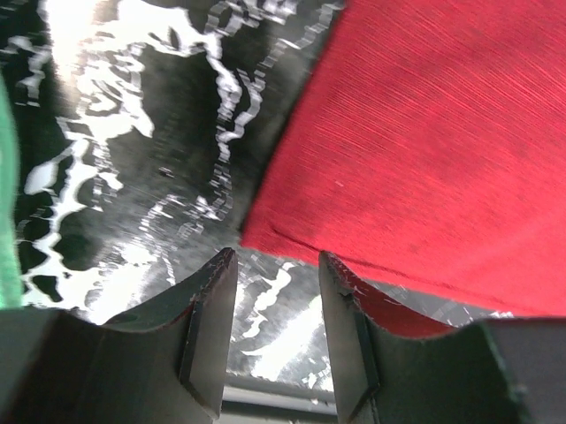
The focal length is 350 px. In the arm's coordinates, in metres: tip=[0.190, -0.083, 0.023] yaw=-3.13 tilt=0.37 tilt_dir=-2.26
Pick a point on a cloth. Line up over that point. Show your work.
Cloth: at (417, 167)
Where the gripper would land: (272, 239)
Error right in the image ≈ 0.068 m
Error up in the image ≈ 0.030 m
Image right, in the arm's axes = (cos(yaw), sin(yaw)) = (cos(-3.13), sin(-3.13)) = (-1.000, -0.012)
Image up, in the arm's axes = (-sin(yaw), cos(yaw)) = (0.012, -1.000)
Move = error right * image right + error up * image up = 0.068 * (-1.000, -0.012) + 0.030 * (0.012, -1.000) = (-0.068, -0.031) m
Goal = tip + move = (0.190, -0.083) + (-0.068, -0.031) = (0.122, -0.114) m
Length of the move = sqrt((-0.068)^2 + (-0.031)^2) = 0.075 m
Lined up before moving (within 0.02 m)? 0.075 >= 0.02, so no
